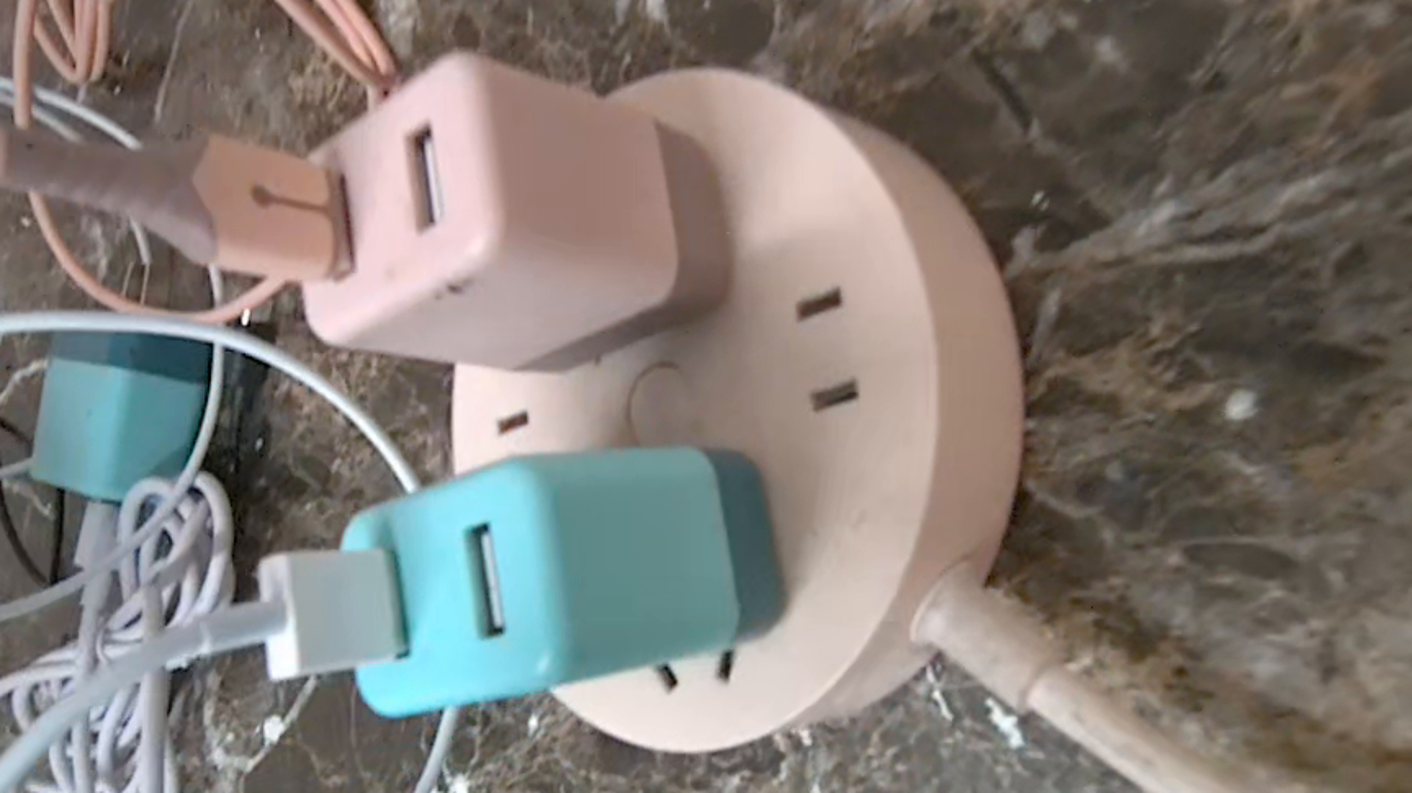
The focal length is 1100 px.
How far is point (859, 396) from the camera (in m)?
0.15
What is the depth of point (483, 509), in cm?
12.9
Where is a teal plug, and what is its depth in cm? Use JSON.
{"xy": [583, 563], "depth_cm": 12.8}
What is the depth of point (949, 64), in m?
0.18
